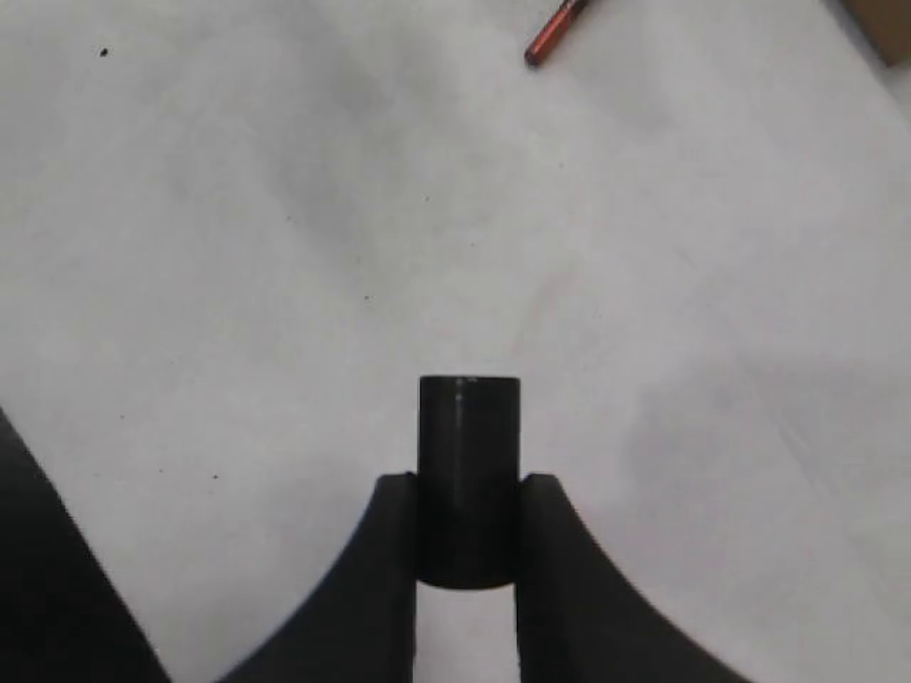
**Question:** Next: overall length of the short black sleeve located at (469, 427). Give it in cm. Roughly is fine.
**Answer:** 3

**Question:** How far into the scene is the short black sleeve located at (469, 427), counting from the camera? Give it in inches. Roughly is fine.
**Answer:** 4

